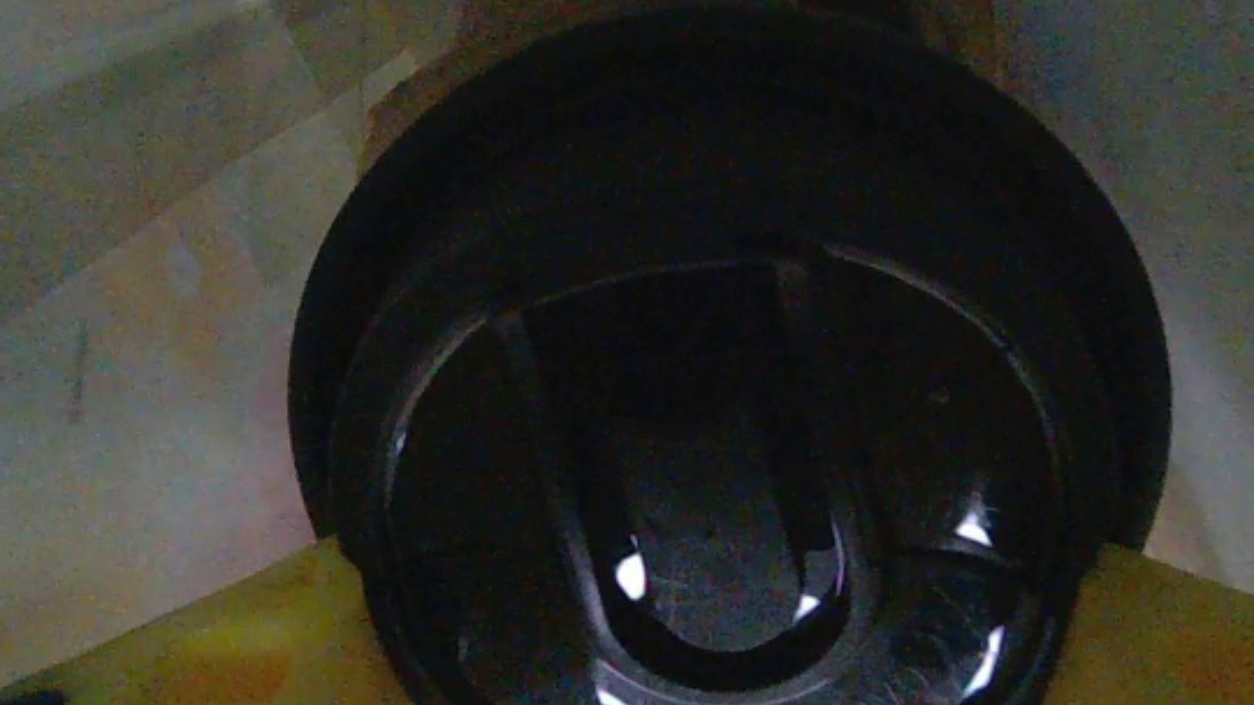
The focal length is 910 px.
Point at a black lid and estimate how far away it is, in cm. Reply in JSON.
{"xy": [724, 464], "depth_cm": 7.5}
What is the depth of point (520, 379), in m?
0.072
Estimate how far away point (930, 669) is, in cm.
8.1
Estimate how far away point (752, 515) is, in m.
0.076
